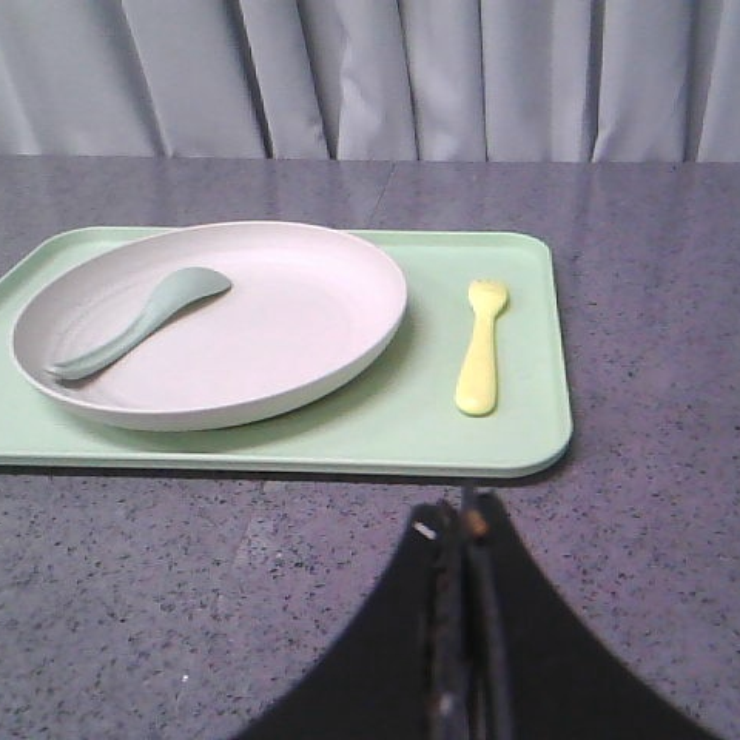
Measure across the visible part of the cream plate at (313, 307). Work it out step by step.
Actual size ≈ 21.7 cm
Edge pixels: (16, 359), (405, 294)
Apparent size = √((405 − 16)² + (359 − 294)²) = 394 px
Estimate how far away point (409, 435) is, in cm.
39.2
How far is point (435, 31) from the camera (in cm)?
68.2
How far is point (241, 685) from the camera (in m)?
0.278
